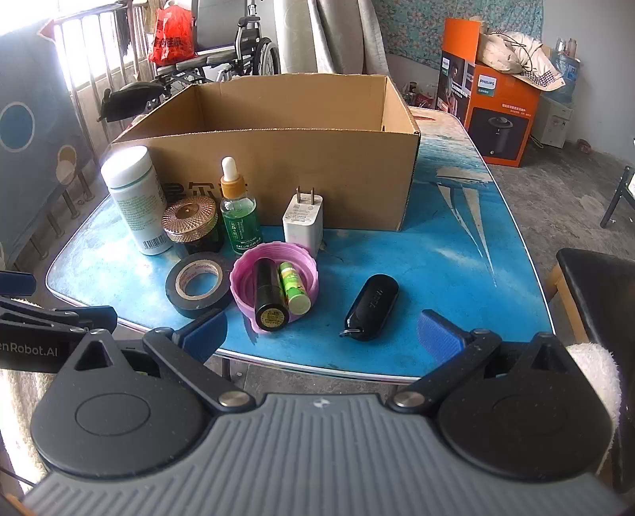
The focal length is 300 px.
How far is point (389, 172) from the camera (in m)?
0.254
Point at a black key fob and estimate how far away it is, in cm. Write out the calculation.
Position in the image: (367, 316)
Opposite edges: (354, 301), (387, 317)
Size in the image = √((387 - 354)² + (317 - 301)²) = 37 px
Actual size ≈ 3.0 cm
Distance = focal length · actual size / size in the image = 300 · 3.0 / 37 = 24.3 cm
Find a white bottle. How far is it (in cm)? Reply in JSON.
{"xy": [129, 174], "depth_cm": 22.3}
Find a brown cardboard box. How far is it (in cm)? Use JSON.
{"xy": [342, 137], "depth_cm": 23.3}
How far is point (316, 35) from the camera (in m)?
1.081
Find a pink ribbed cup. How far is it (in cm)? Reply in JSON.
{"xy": [281, 251], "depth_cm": 27.0}
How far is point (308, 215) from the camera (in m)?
0.255
